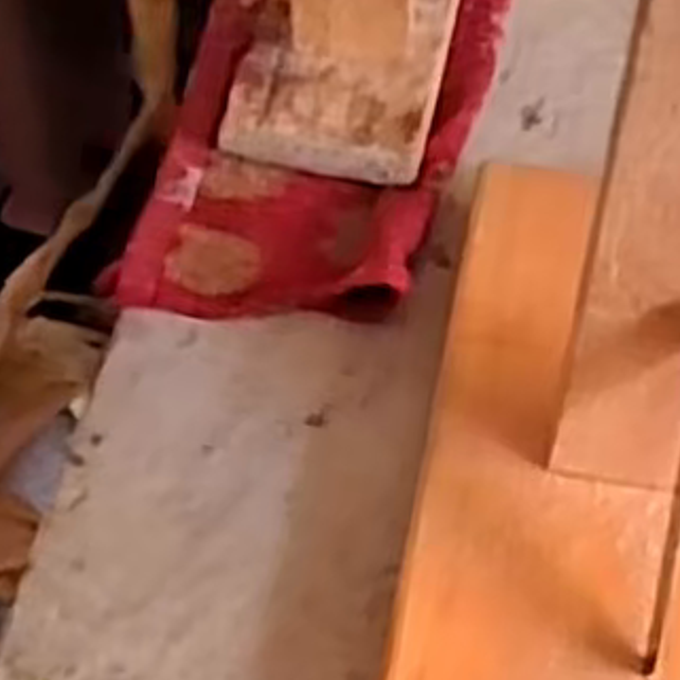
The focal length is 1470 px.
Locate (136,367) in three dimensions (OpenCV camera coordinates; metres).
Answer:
(-0.065, 0.009, 0.478)

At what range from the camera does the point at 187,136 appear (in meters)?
0.538

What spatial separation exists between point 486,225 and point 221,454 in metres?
0.116

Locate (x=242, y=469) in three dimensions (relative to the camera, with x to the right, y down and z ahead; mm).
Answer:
(-30, 39, 452)

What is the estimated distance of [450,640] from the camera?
391 millimetres

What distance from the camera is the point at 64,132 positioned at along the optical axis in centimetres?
93.9

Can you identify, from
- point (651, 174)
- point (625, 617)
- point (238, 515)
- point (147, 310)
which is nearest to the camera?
point (651, 174)

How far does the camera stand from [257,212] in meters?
0.512

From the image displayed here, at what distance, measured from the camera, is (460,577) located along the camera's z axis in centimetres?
40.4

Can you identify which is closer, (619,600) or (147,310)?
(619,600)

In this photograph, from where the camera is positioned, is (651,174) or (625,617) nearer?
(651,174)

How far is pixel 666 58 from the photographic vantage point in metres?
0.296

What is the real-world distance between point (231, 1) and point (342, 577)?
256mm

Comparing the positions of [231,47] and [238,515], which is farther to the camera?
[231,47]

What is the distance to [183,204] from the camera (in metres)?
0.512

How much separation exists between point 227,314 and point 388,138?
0.086m

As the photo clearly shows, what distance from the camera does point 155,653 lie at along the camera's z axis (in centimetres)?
41.8

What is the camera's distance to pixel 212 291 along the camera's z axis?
1.606 ft

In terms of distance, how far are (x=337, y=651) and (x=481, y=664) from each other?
5.2 centimetres

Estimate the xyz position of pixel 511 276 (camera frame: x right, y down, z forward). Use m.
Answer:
(0.056, -0.021, 0.476)

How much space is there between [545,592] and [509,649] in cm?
2.1

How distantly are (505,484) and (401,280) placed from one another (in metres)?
0.082

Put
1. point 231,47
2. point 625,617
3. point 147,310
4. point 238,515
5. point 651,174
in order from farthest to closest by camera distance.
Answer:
point 231,47, point 147,310, point 238,515, point 625,617, point 651,174
